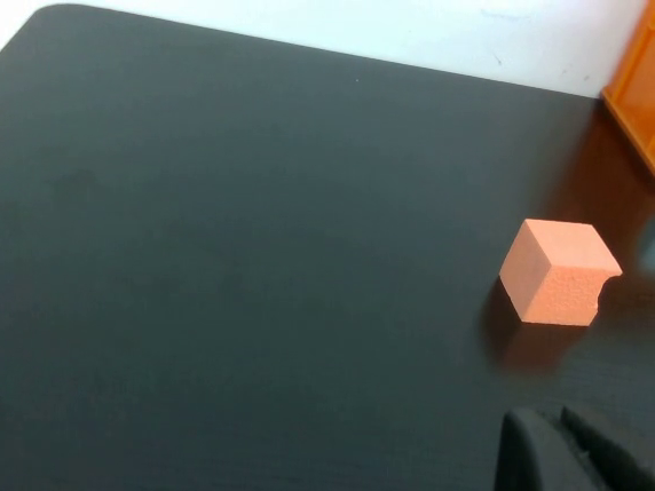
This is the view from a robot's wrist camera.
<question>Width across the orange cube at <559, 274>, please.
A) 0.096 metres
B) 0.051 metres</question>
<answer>B) 0.051 metres</answer>
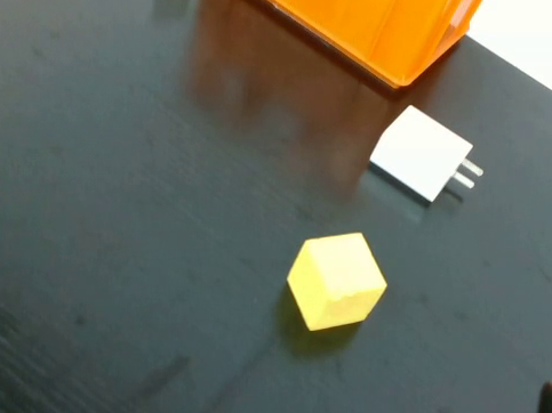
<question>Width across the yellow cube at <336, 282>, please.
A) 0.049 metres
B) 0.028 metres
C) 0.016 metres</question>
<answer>A) 0.049 metres</answer>
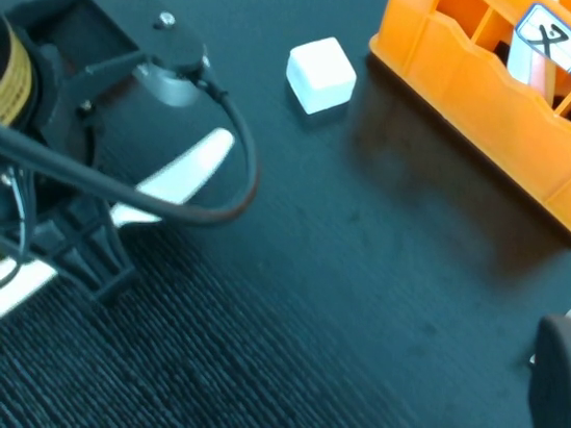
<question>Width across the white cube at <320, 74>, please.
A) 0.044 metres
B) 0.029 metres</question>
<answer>A) 0.044 metres</answer>
